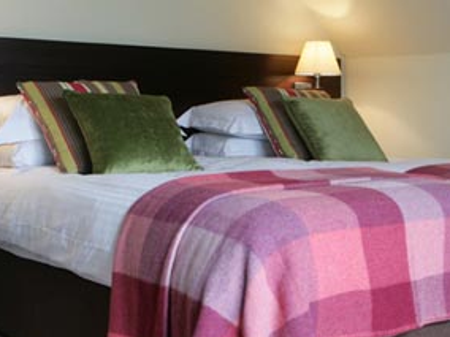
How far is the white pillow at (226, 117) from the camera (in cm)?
405.1
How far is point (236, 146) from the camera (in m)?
4.11
